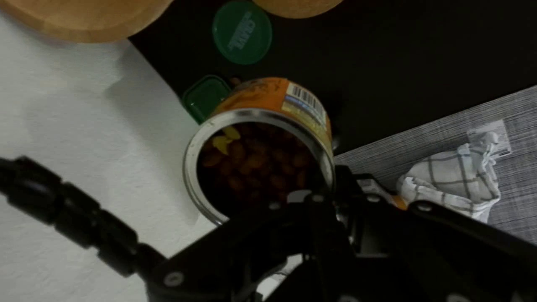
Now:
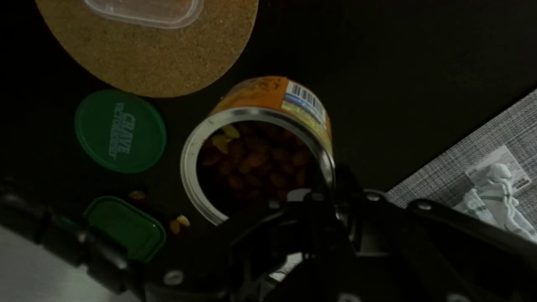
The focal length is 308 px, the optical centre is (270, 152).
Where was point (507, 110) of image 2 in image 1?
[512, 95]
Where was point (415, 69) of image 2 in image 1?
[459, 46]
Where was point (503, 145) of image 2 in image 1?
[501, 119]
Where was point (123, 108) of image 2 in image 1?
[250, 16]
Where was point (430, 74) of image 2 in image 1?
[468, 53]
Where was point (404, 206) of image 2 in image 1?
[415, 144]
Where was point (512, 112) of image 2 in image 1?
[515, 96]
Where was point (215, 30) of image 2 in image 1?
out of view
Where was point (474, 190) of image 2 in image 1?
[467, 144]
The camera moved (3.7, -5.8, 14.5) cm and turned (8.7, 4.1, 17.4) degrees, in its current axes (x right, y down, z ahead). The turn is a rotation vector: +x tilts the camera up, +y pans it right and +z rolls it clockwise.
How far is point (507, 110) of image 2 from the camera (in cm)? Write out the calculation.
Same point in image 1: (512, 95)
Lens distortion: small
Corrected for the turn = (512, 95) rotated by (-8.7, -4.1, -17.4) degrees = (453, 83)
Disparity in x = 453 - 507 = -54 px
Pixels from centre = 453 - 270 = 183 px
Depth = (focal length * move right - pixels from centre * move ahead) / disparity = (308 * 3.7 - 183 * 14.5) / (-54) = (1139.6 - 2653.5) / (-54) = -1513.9 / (-54) = 28.0 cm
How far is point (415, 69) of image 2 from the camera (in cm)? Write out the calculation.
Same point in image 1: (459, 46)
Lens distortion: small
Corrected for the turn = (459, 46) rotated by (-8.7, -4.1, -17.4) degrees = (392, 55)
Disparity in x = 392 - 415 = -23 px
Pixels from centre = 392 - 270 = 122 px
Depth = (focal length * move right - pixels from centre * move ahead) / disparity = (308 * 3.7 - 122 * 14.5) / (-23) = (1139.6 - 1769) / (-23) = -629.4 / (-23) = 27.4 cm
